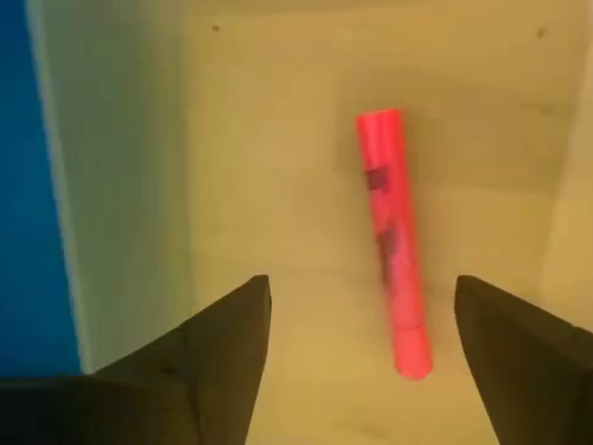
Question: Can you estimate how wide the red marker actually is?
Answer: Approximately 1.5 cm

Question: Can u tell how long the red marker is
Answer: Approximately 11.2 cm

